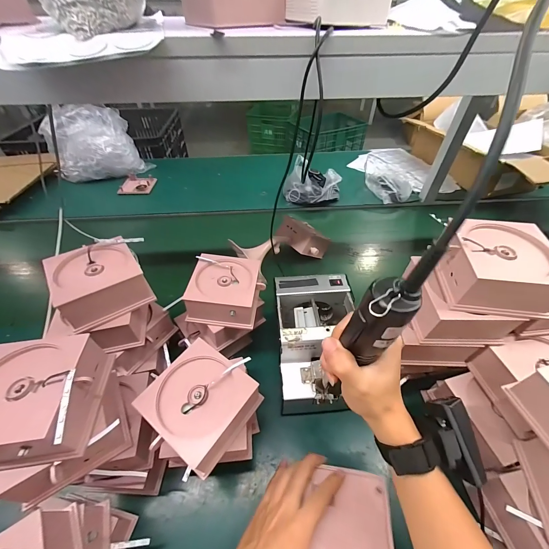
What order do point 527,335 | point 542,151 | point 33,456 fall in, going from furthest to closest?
point 542,151, point 527,335, point 33,456

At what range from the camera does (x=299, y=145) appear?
7.582ft

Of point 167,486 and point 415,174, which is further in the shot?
point 415,174

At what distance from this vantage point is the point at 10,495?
250 millimetres

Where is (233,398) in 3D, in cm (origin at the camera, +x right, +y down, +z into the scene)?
(-4.6, 14.1, 30.4)

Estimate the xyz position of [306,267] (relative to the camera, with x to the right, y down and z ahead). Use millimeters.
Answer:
(83, -18, 681)

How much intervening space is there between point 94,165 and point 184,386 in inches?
37.20

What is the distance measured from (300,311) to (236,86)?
329mm

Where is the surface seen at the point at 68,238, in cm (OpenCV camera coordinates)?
(-36.7, -6.4, 47.5)

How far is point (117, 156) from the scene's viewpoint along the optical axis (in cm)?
94.7

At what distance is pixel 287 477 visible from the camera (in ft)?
1.108

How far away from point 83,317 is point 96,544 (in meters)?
0.244

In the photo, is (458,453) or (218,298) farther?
(218,298)

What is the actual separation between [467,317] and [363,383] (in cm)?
17.0

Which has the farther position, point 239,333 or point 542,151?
point 542,151

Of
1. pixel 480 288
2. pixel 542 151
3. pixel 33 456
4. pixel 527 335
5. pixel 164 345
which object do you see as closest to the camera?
pixel 33 456

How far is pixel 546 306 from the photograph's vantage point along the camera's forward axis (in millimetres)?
296

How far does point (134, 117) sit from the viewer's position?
1.335 m

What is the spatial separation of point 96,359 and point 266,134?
252.3 cm

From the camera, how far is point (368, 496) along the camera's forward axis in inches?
13.06

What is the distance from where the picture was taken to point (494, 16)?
350mm

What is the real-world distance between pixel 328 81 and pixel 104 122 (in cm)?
93.7

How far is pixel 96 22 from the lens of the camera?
260 mm
